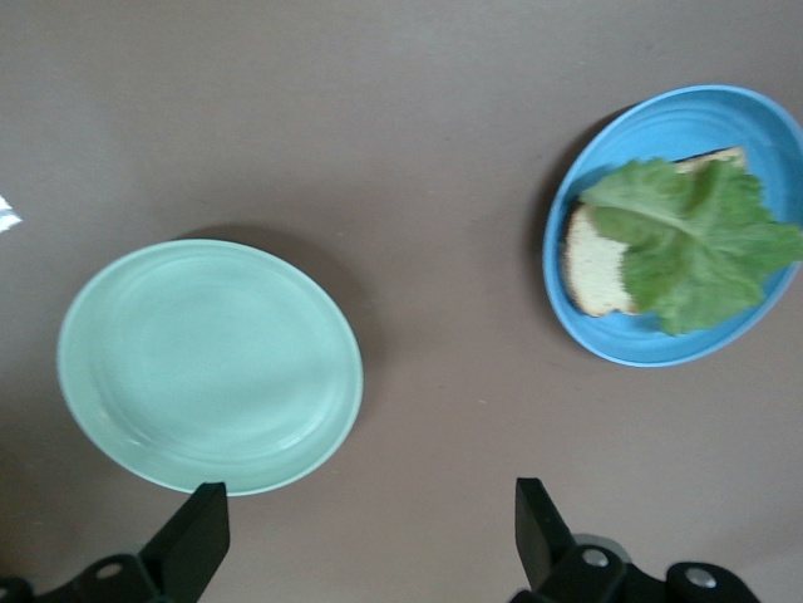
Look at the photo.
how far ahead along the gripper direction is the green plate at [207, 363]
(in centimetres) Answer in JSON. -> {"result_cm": 18.8}
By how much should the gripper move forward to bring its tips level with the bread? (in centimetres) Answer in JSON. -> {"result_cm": 18.7}
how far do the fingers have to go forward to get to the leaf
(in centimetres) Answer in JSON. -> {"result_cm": 16.4}
